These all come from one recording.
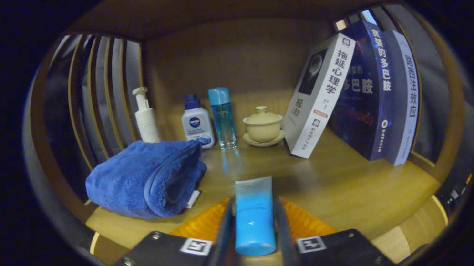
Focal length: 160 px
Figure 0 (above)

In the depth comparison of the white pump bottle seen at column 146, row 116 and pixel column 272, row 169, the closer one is pixel column 272, row 169.
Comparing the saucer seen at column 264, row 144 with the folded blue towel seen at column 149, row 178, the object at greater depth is the saucer.
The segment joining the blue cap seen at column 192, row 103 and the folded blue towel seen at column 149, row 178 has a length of 21.5 cm.
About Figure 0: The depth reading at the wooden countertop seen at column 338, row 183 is 15.4 cm.
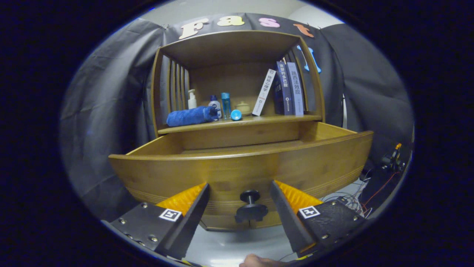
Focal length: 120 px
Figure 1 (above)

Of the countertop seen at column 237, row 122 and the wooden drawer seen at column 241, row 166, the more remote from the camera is the countertop.
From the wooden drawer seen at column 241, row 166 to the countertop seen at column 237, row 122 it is 20.8 cm.
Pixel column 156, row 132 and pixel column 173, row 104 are 18.3 cm apart.
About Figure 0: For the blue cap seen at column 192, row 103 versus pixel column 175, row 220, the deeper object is the blue cap seen at column 192, row 103.
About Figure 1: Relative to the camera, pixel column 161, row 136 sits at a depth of 33.7 cm.
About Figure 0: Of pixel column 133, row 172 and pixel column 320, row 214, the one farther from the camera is pixel column 133, row 172.
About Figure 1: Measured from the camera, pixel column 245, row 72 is 60.3 cm away.
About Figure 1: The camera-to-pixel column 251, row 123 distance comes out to 33.2 cm.
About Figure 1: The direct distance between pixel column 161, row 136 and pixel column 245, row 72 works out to 58.1 cm.
